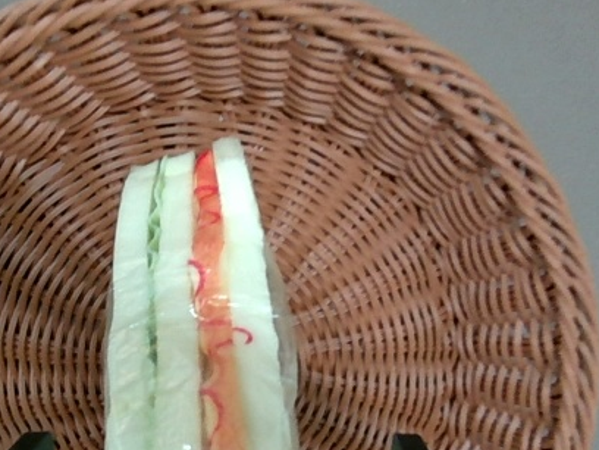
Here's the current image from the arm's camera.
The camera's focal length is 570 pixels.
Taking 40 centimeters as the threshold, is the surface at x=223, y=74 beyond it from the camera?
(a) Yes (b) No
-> b
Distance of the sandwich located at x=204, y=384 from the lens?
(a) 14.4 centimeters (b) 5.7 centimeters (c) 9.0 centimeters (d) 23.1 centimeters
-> a
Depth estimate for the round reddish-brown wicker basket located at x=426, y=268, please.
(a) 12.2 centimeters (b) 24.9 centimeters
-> b
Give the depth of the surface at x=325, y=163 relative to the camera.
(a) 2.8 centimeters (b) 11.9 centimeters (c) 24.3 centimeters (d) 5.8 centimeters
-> c
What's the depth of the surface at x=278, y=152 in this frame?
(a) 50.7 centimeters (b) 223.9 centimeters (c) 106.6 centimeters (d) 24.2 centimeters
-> d
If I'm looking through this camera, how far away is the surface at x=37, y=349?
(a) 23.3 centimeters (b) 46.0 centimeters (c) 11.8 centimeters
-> a
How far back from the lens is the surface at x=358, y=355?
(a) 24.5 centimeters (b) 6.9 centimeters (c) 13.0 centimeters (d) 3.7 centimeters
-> a
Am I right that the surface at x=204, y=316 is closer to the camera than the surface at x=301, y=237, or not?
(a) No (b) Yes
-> b
